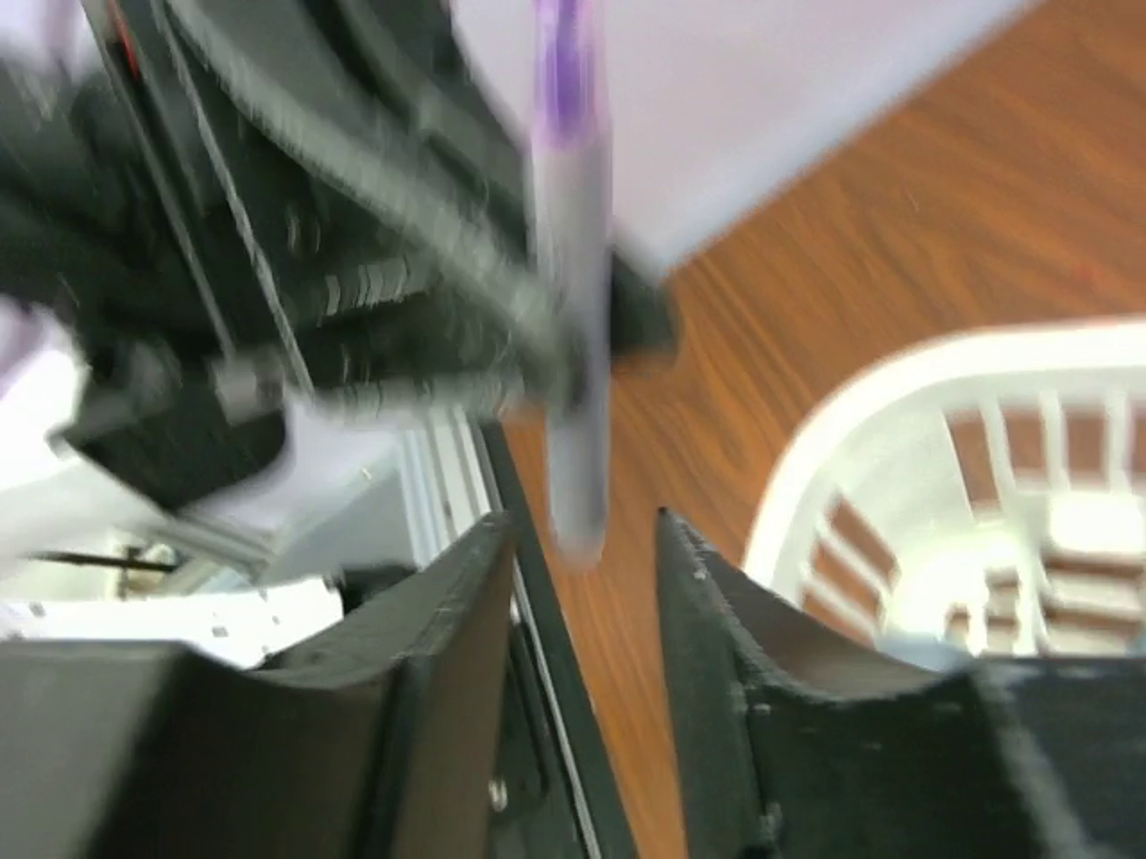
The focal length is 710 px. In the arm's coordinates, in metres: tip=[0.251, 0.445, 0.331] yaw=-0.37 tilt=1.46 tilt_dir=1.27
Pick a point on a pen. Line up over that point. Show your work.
Pen: pixel (570, 160)
Going straight down, the gripper lands at: (893, 742)
Gap right in the picture: about 0.036 m (measured in the arm's xy plane; from this camera angle, the point appears left of the landing spot)
Gap up in the picture: about 0.027 m
Picture right, in the arm's axes = (cos(yaw), sin(yaw)) = (cos(-0.37), sin(-0.37)) = (0.932, -0.362)
Picture up, in the arm's axes = (-sin(yaw), cos(yaw)) = (0.362, 0.932)
Move = gap right * picture right + gap up * picture up = 0.036 * (0.932, -0.362) + 0.027 * (0.362, 0.932) = (0.043, 0.012) m
New position = tip + move = (0.251, 0.445) + (0.043, 0.012) = (0.294, 0.457) m
Distance to move = sqrt(0.043^2 + 0.012^2) = 0.045 m
Lined up to begin with (within 0.02 m)? 0.045 >= 0.02, so no
